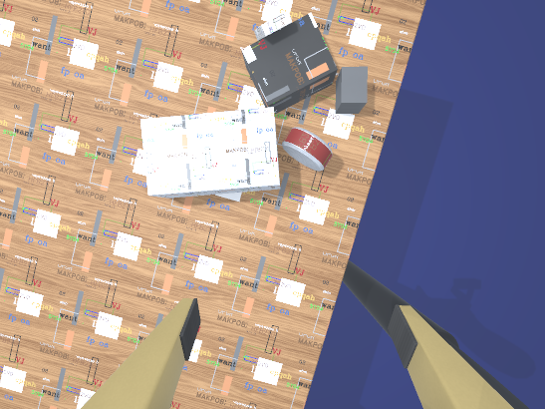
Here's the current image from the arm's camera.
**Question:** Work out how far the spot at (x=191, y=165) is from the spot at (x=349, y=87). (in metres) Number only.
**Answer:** 0.289

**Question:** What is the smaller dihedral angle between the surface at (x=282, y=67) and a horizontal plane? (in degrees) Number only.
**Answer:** 0

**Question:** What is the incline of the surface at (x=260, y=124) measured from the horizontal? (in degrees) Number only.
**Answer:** 0

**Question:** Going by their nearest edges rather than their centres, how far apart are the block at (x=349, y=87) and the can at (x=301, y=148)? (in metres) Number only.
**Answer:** 0.075

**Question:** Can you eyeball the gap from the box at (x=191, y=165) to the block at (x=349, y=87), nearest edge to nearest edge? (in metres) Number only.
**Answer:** 0.112

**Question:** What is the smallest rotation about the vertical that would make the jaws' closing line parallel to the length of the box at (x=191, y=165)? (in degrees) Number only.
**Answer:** 6

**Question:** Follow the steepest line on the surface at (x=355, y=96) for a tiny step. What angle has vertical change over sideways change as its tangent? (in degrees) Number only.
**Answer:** 0

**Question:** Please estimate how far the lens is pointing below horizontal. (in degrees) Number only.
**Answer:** 87

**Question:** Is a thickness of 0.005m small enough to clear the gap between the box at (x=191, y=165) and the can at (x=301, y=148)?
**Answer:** yep

